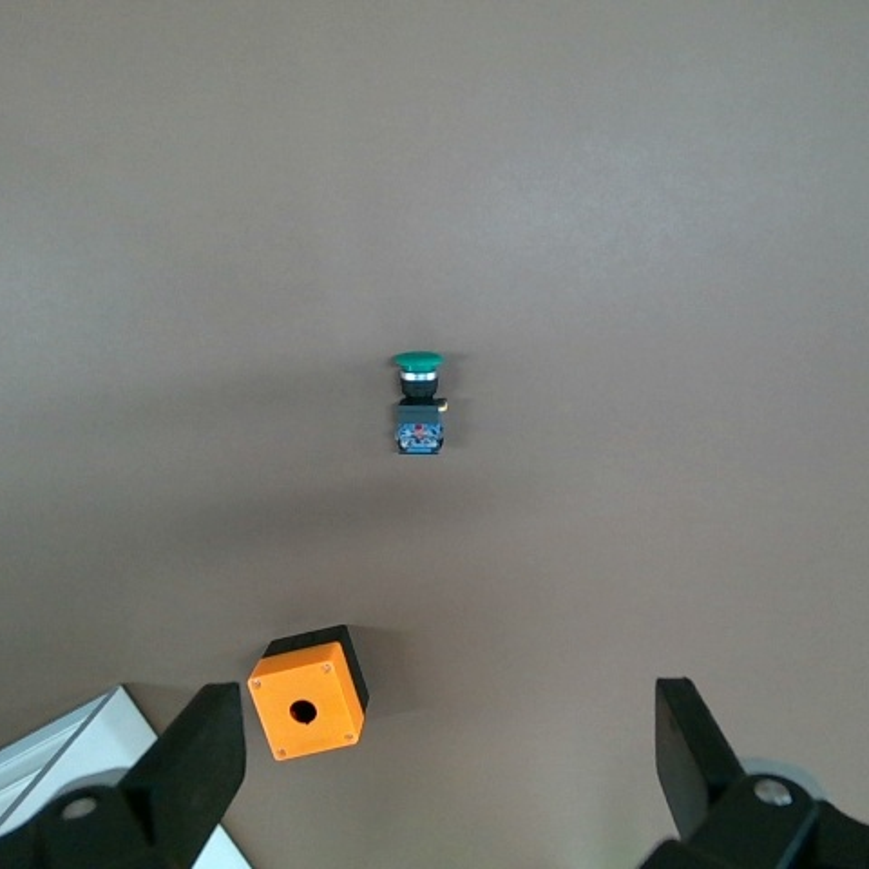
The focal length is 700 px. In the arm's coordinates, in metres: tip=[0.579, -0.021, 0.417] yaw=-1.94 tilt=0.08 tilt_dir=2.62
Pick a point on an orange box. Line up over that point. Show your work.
Orange box: at (308, 692)
Going straight down, the gripper lands at: (484, 409)
Gap right in the image ≈ -0.145 m
Gap up in the image ≈ -0.220 m
Image right, in the arm's axes = (cos(yaw), sin(yaw)) = (cos(-1.94), sin(-1.94)) = (-0.361, -0.933)
Image up, in the arm's axes = (-sin(yaw), cos(yaw)) = (0.933, -0.361)
Move = gap right × image right + gap up × image up = -0.145 × (-0.361, -0.933) + (-0.220) × (0.933, -0.361) = (-0.153, 0.215) m
Goal = tip + move = (0.579, -0.021) + (-0.153, 0.215) = (0.426, 0.194) m
Length of the move = √((-0.153)² + 0.215²) = 0.264 m
Lined up before the move (within 0.02 m)? 0.264 ≥ 0.02, so no
